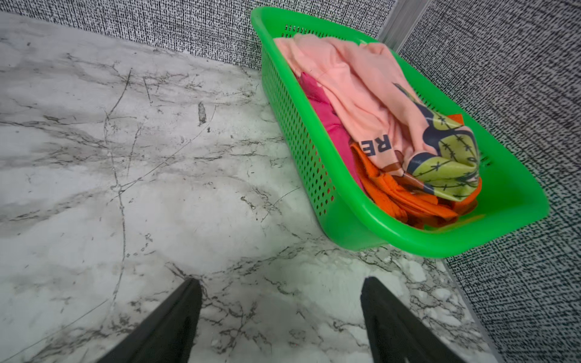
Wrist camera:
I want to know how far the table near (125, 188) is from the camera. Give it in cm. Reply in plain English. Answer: Seen from the camera, the table near (125, 188) lies at a depth of 19 centimeters.
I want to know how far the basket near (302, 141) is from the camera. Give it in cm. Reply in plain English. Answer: Seen from the camera, the basket near (302, 141) lies at a depth of 22 centimeters.
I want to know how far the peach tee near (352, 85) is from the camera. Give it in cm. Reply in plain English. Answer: Seen from the camera, the peach tee near (352, 85) lies at a depth of 21 centimeters.
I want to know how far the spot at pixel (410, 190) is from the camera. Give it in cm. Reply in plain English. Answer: Seen from the camera, the spot at pixel (410, 190) lies at a depth of 18 centimeters.
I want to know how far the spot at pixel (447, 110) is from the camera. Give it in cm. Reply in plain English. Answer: Seen from the camera, the spot at pixel (447, 110) lies at a depth of 28 centimeters.
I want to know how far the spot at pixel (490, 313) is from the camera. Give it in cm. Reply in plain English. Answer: Seen from the camera, the spot at pixel (490, 313) lies at a depth of 26 centimeters.
